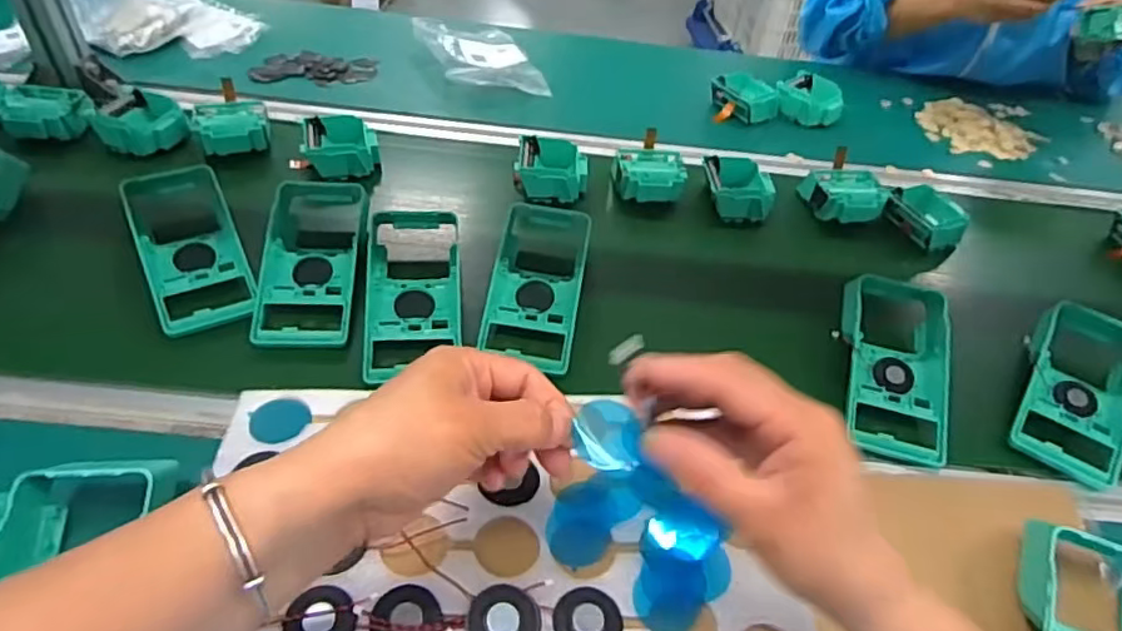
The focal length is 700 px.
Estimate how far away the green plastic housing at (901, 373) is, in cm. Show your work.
Opposite edges: (898, 280), (898, 464)
Real size ~ 16.3 cm
Apparent size = 464 - 280 = 184 px
Distance from the camera = focal length * real size / apparent size = 700 * 16.3 / 184 = 62.0 cm
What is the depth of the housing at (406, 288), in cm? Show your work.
Opposite edges: (384, 210), (383, 382)
Real size ~ 15.5 cm
Apparent size = sqrt((384 - 383)**2 + (382 - 210)**2) = 172 px
Distance from the camera = focal length * real size / apparent size = 700 * 15.5 / 172 = 63.1 cm
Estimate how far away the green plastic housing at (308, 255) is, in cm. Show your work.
Opposite edges: (322, 181), (297, 349)
Real size ~ 15.6 cm
Apparent size = sqrt((322 - 297)**2 + (349 - 181)**2) = 170 px
Distance from the camera = focal length * real size / apparent size = 700 * 15.6 / 170 = 64.2 cm
